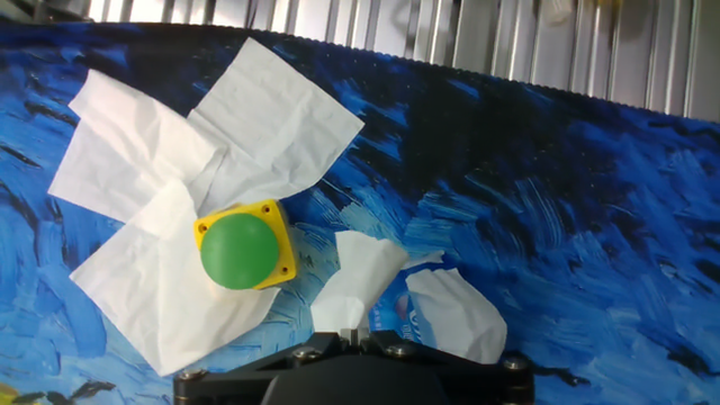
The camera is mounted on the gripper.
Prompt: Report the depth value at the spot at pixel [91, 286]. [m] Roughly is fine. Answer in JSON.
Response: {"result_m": 0.47}

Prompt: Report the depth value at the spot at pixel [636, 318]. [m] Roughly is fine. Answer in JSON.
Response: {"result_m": 0.48}

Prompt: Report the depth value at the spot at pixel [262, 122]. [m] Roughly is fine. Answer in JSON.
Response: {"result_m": 0.48}

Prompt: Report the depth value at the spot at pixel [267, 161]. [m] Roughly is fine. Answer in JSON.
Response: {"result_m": 0.48}

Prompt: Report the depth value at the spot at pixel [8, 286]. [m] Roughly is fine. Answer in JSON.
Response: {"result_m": 0.46}

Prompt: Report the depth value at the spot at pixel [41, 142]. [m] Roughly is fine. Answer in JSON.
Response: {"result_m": 0.48}

